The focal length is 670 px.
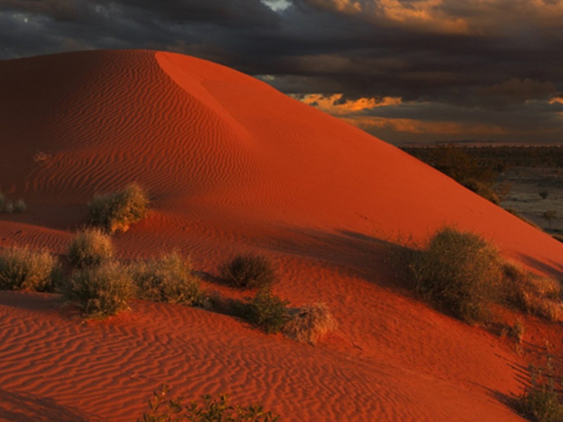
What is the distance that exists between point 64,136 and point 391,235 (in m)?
13.8

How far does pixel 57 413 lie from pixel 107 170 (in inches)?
710

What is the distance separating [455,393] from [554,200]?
5384cm

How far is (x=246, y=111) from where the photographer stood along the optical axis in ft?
108

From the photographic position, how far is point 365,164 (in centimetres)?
2893

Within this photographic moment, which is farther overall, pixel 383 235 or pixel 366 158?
pixel 366 158

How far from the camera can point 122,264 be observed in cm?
1275

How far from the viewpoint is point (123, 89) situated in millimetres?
30336

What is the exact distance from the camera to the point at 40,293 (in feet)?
35.8

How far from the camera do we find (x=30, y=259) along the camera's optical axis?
38.4ft

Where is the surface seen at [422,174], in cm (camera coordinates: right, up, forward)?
(622, 166, 3057)

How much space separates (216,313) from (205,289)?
0.90 metres

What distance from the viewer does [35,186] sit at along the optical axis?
875 inches

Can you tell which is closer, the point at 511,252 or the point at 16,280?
the point at 16,280

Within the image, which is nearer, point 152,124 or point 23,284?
point 23,284

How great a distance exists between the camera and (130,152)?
24986mm

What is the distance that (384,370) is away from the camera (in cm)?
983

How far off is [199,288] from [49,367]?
447 centimetres

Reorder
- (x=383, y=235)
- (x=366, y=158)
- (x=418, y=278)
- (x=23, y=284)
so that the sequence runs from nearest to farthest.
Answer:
(x=23, y=284), (x=418, y=278), (x=383, y=235), (x=366, y=158)

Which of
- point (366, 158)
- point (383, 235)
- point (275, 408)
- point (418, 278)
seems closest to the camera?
point (275, 408)

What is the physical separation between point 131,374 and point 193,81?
1125 inches

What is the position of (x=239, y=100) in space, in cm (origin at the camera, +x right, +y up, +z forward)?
(-217, 567, 3435)

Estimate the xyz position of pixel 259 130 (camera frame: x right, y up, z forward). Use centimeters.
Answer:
(-101, 366, 3034)
